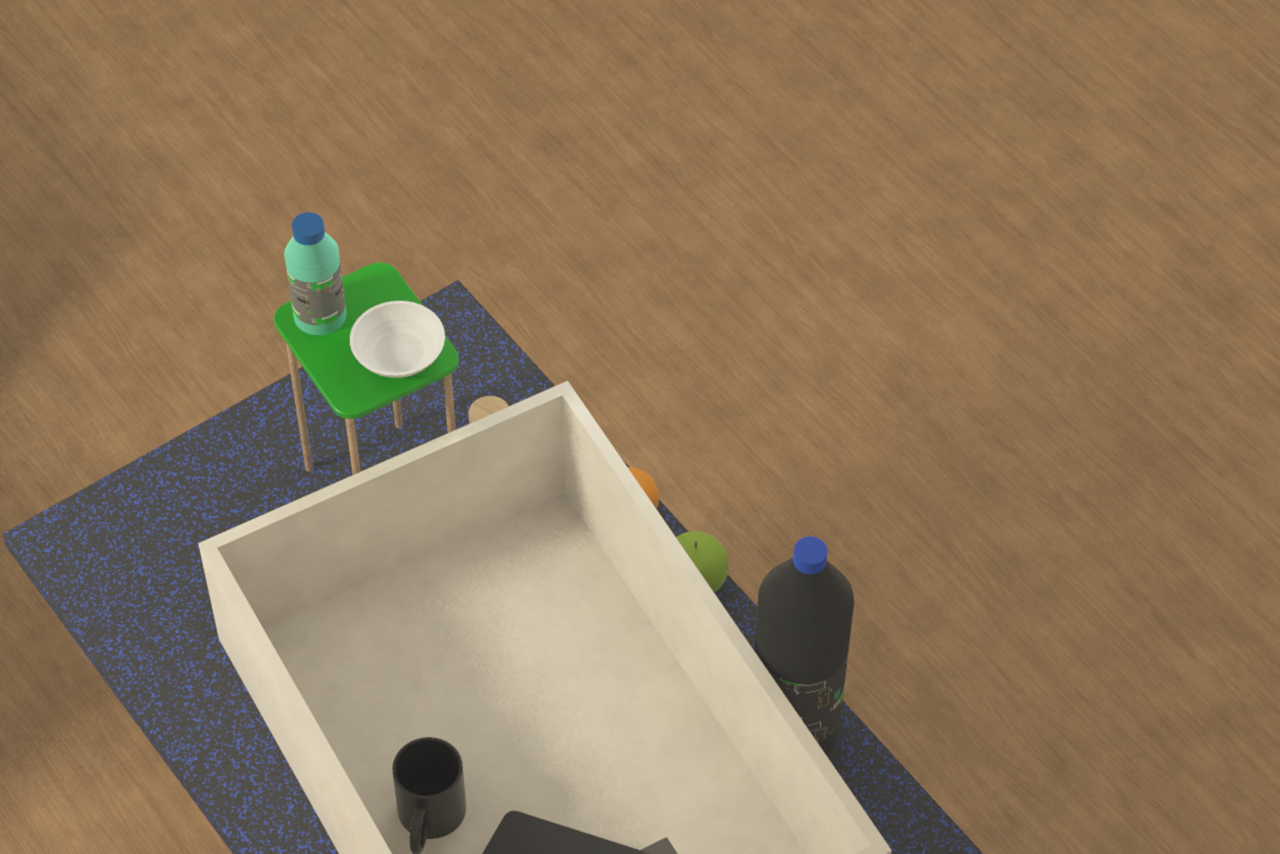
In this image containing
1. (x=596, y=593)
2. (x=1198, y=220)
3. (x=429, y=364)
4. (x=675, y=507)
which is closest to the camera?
(x=429, y=364)

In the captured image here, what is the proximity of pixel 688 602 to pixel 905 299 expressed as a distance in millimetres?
1351

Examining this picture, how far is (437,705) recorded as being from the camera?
278.3cm

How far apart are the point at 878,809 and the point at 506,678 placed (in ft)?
1.277

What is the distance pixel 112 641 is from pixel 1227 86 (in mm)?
2099

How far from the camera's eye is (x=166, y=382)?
387.5cm

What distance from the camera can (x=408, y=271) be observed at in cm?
399.5

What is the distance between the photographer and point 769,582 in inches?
101.39

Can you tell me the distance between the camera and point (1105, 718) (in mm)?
3564

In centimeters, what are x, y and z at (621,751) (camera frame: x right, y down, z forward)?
(-1.8, 31.6, 275.3)

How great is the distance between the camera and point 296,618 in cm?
284.3

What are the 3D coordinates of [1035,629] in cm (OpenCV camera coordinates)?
(50.9, 26.1, 364.2)

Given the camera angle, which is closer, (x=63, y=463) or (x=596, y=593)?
(x=596, y=593)

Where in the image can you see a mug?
(429, 789)

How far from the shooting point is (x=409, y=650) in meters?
2.821

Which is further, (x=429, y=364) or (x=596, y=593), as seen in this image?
(x=596, y=593)

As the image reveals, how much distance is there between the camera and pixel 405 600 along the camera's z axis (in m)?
2.856

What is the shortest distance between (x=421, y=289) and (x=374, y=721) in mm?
1297
